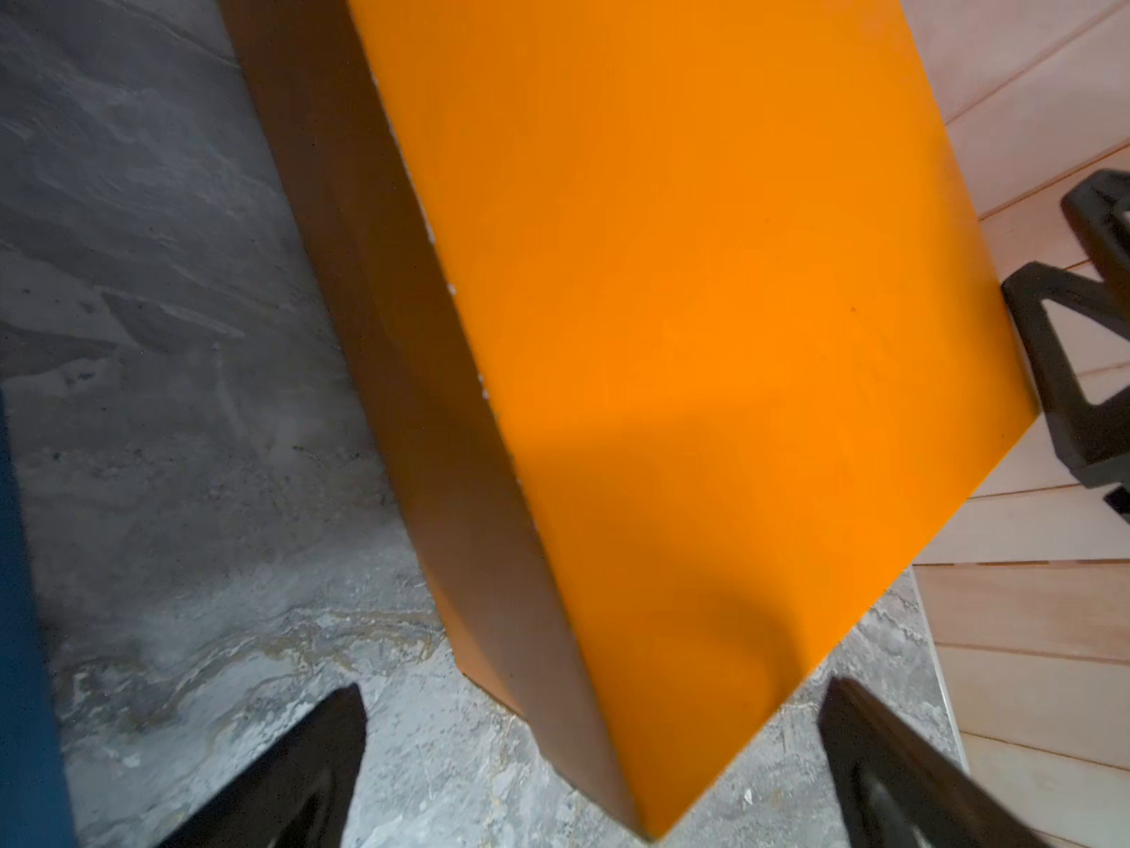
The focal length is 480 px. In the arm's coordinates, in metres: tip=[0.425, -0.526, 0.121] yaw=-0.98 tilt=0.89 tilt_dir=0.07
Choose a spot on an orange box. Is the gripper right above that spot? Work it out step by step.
Orange box: at (659, 284)
Where the gripper would land: (595, 702)
Error right in the picture ~ 0.002 m
Error up in the picture ~ 0.076 m
Picture right, in the arm's axes = (cos(yaw), sin(yaw)) = (cos(-0.98), sin(-0.98)) = (0.557, -0.830)
Picture up, in the arm's axes = (-sin(yaw), cos(yaw)) = (0.830, 0.557)
Move = error right * picture right + error up * picture up = 0.002 * (0.557, -0.830) + 0.076 * (0.830, 0.557) = (0.064, 0.041) m
Goal = tip + move = (0.425, -0.526) + (0.064, 0.041) = (0.489, -0.485) m
Distance to move = sqrt(0.064**2 + 0.041**2) = 0.076 m
Lined up (within 0.02 m)? 0.076 >= 0.02, so no
